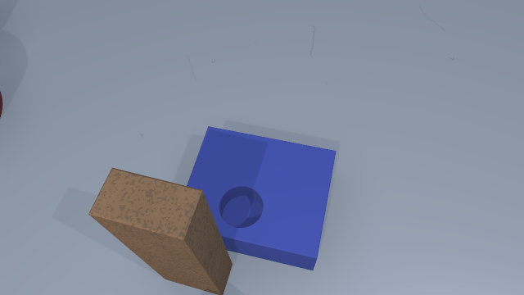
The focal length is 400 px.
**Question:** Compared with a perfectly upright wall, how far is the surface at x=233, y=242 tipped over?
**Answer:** 1 deg.

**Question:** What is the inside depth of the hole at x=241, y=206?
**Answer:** 0.016 m.

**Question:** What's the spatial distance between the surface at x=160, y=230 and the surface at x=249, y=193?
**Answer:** 0.120 m.

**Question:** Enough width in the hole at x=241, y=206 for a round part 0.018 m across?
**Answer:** Yes.

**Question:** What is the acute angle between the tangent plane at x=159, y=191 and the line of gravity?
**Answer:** 90 deg.

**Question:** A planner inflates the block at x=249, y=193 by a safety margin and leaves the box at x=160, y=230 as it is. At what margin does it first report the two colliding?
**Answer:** 0.007 m.

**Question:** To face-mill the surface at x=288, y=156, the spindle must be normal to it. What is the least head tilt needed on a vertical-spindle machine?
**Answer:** 0 deg.

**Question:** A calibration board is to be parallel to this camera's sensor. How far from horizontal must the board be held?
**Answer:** 29 deg.

